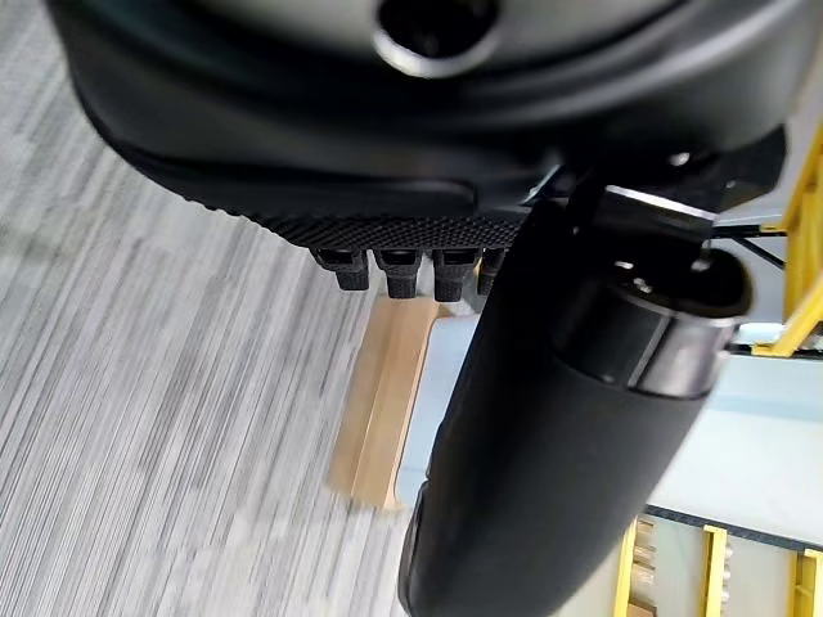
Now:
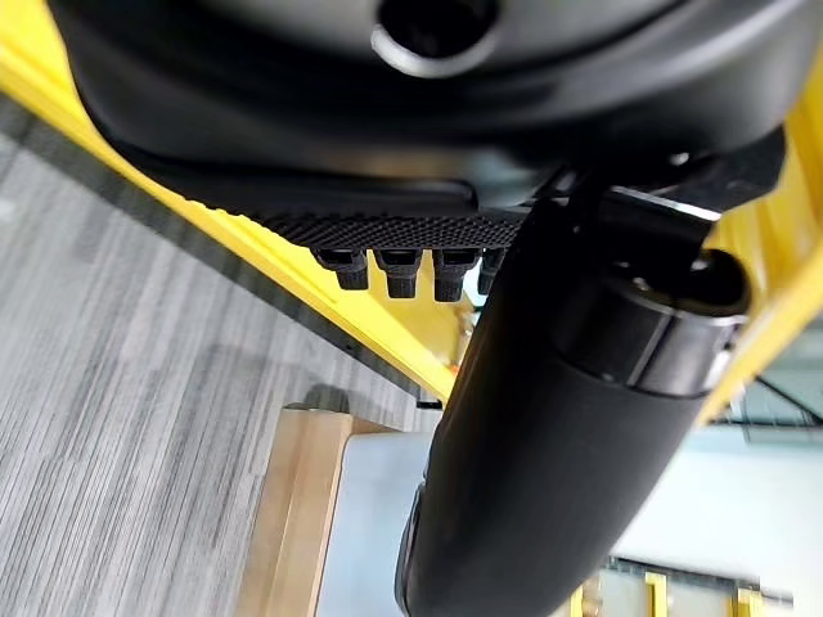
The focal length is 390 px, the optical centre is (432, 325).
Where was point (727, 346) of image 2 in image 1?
on the gripper
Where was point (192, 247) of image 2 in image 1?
hidden
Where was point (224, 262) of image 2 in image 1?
hidden
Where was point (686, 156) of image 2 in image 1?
on the gripper
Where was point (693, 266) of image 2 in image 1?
on the gripper
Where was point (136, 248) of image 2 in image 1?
hidden
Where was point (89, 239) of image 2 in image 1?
hidden
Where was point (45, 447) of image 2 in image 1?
[213, 269]
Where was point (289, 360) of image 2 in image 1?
hidden
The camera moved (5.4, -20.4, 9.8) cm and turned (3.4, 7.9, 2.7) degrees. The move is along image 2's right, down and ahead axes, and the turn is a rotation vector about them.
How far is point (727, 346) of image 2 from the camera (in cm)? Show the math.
In image 1: it moves with the camera, so can't triangulate
Estimated depth ~ 5.2 cm
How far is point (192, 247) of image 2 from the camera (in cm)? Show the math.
In image 1: hidden, so can't triangulate
Estimated depth ~ 71.4 cm
